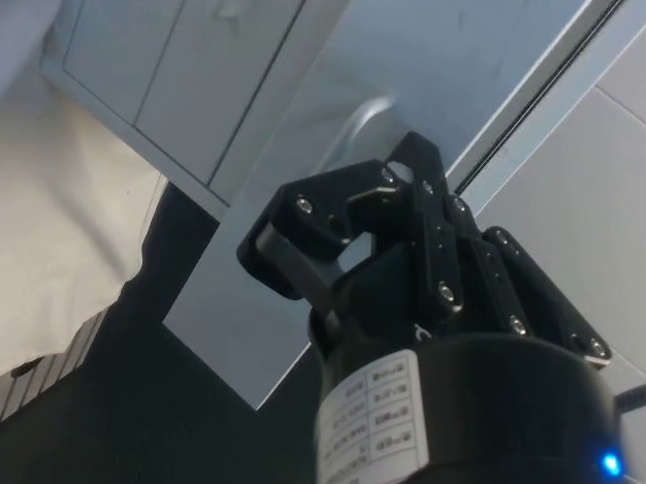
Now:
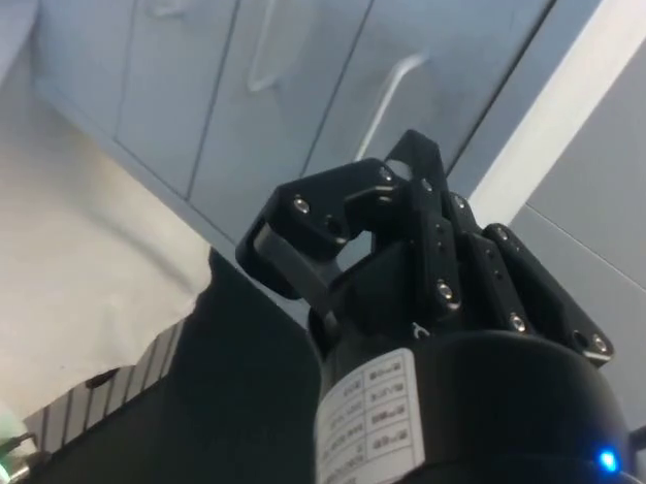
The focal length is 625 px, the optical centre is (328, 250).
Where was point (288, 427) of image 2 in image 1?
[208, 412]
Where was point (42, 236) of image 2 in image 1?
[11, 218]
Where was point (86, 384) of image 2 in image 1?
[11, 373]
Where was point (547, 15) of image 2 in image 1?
[578, 58]
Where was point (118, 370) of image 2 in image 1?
[42, 359]
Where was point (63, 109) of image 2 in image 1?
[73, 94]
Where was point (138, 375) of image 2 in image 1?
[57, 365]
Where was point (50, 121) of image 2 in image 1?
[46, 103]
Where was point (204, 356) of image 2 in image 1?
[121, 345]
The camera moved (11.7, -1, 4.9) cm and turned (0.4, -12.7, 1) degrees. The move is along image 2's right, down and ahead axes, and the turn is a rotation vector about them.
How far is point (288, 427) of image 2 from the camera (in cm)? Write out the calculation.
Same point in image 1: (208, 412)
Lens distortion: small
Without the rotation = (208, 412) rotated by (-0.4, 12.7, -1) degrees = (351, 415)
Disparity in x = 351 - 288 = 63 px
Pixels from centre = 351 - 328 = 23 px
Depth = (focal length * move right - pixels from centre * move ahead) / disparity = (625 * 11.7 - 23 * 4.9) / 63 = (7312.5 - 112.7) / 63 = 7199.8 / 63 = 114.3 cm
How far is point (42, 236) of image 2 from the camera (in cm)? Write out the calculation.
Same point in image 1: (11, 218)
Lens distortion: small
Without the rotation = (11, 218) rotated by (-0.4, 12.7, -1) degrees = (170, 229)
Disparity in x = 170 - 42 = 128 px
Pixels from centre = 170 - 328 = -158 px
Depth = (focal length * move right - pixels from centre * move ahead) / disparity = (625 * 11.7 - (-158) * 4.9) / 128 = (7312.5 - (-774.2)) / 128 = 8086.7 / 128 = 63.2 cm
